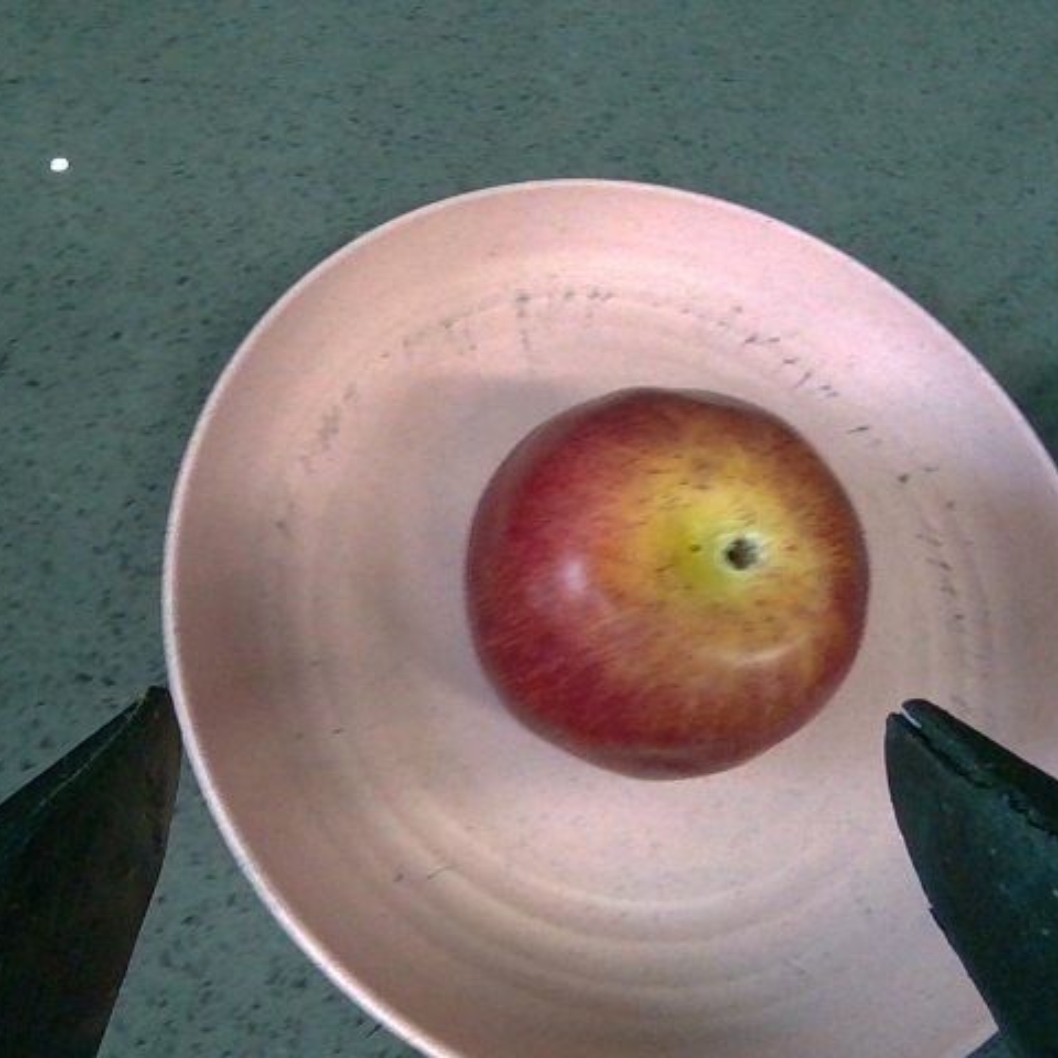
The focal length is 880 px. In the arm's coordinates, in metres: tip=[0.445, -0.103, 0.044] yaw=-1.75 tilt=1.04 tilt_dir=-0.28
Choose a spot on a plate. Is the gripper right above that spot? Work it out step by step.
Plate: at (521, 902)
Where the gripper would land: (397, 864)
Gap right in the picture ~ 0.028 m
Gap up in the picture ~ -0.006 m
Picture right, in the arm's axes = (cos(yaw), sin(yaw)) = (cos(-1.75), sin(-1.75)) = (-0.178, -0.984)
Picture up, in the arm's axes = (-sin(yaw), cos(yaw)) = (0.984, -0.178)
Move = gap right * picture right + gap up * picture up = 0.028 * (-0.178, -0.984) + (-0.006) * (0.984, -0.178) = (-0.011, -0.026) m
Target = tip + move = (0.445, -0.103) + (-0.011, -0.026) = (0.434, -0.129) m
Distance to move = sqrt((-0.011)**2 + (-0.026)**2) = 0.028 m
Lined up (within 0.02 m)? 0.028 >= 0.02, so no
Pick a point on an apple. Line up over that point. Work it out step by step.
Apple: at (668, 574)
Where the gripper would land: (397, 864)
Gap right in the picture ~ 0.036 m
Gap up in the picture ~ 0.038 m
Picture right, in the arm's axes = (cos(yaw), sin(yaw)) = (cos(-1.75), sin(-1.75)) = (-0.178, -0.984)
Picture up, in the arm's axes = (-sin(yaw), cos(yaw)) = (0.984, -0.178)
Move = gap right * picture right + gap up * picture up = 0.036 * (-0.178, -0.984) + 0.038 * (0.984, -0.178) = (0.031, -0.042) m
Target = tip + move = (0.445, -0.103) + (0.031, -0.042) = (0.476, -0.145) m
Distance to move = sqrt(0.031**2 + (-0.042)**2) = 0.052 m
Lined up to begin with (within 0.02 m)? 0.052 >= 0.02, so no
